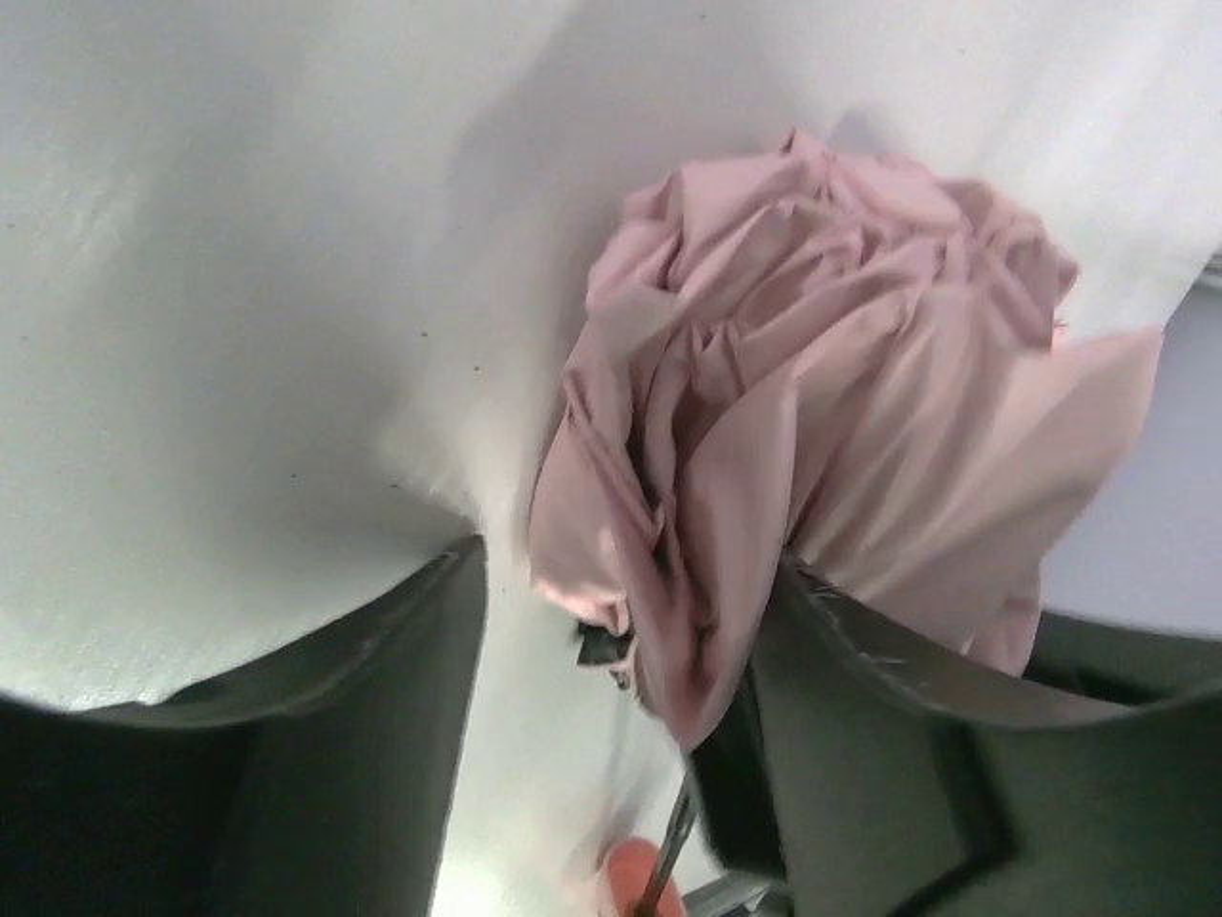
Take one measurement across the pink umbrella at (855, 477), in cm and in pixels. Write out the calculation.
Actual span ≈ 10.1 cm
Edge pixels: (577, 343), (1040, 567)
Apparent span = √((1040 − 577)² + (567 − 343)²) = 514 px
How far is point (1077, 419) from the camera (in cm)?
13.8
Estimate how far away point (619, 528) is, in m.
0.131
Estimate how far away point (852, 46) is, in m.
0.156
